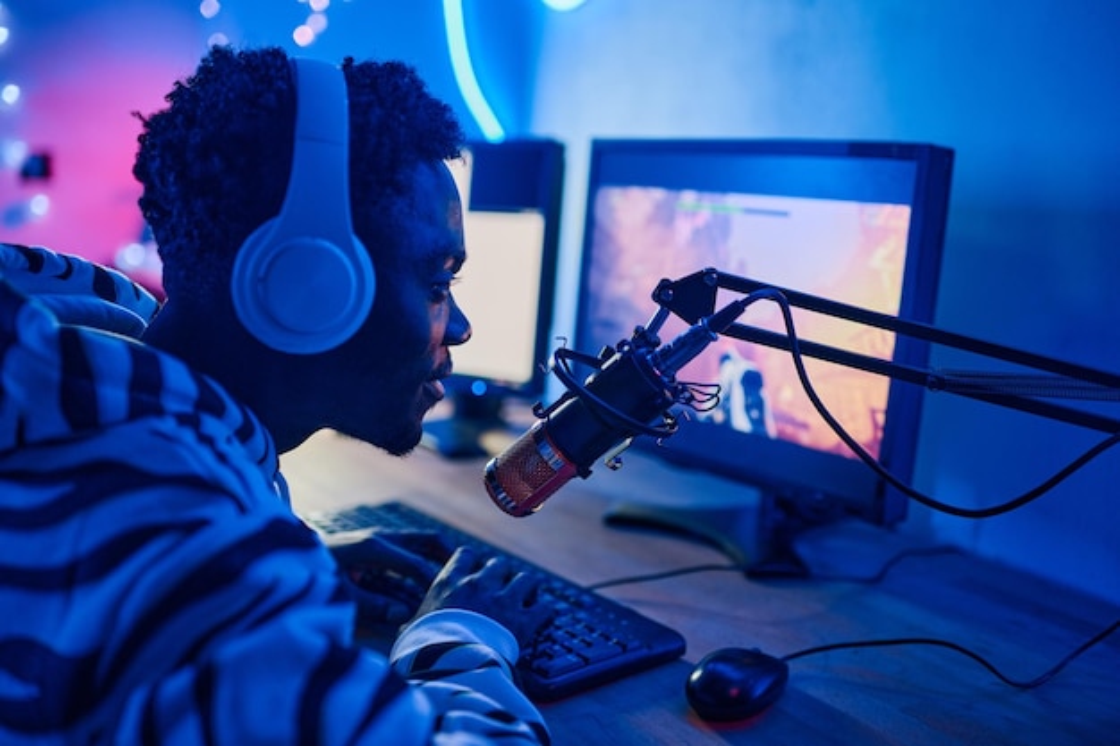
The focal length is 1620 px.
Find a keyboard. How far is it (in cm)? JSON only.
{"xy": [573, 628], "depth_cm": 128.2}
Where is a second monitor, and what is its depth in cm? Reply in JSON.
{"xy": [503, 287], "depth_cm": 184.8}
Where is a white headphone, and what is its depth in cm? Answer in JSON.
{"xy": [310, 235], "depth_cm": 108.0}
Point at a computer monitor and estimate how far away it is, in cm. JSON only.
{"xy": [791, 247], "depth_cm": 149.9}
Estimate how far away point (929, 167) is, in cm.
138.7
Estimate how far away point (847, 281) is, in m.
1.460
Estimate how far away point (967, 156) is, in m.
1.583
